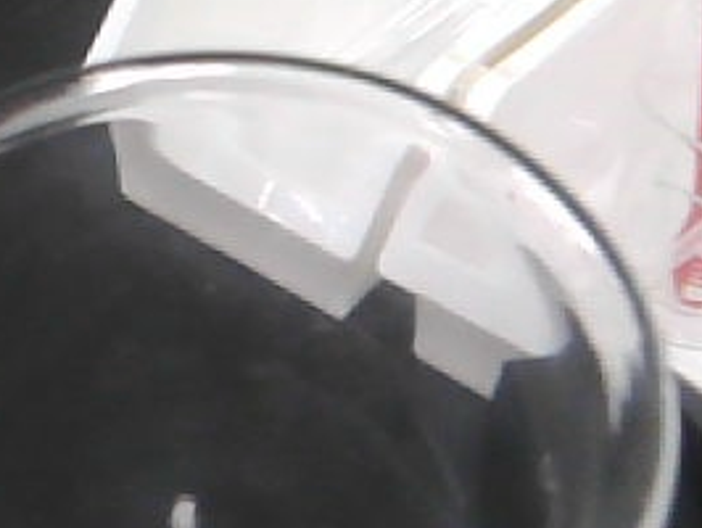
am i right that the surface at x=204, y=421 is further from camera than the surface at x=700, y=336
True or false? False
checking depth order, the surface at x=228, y=14 or the surface at x=339, y=460 nearer the camera? The surface at x=339, y=460
Can you tell if the surface at x=658, y=286 is closer to the camera than the surface at x=14, y=307? True or false? False
What's the distance from my viewpoint to the surface at x=547, y=481? 106 mm
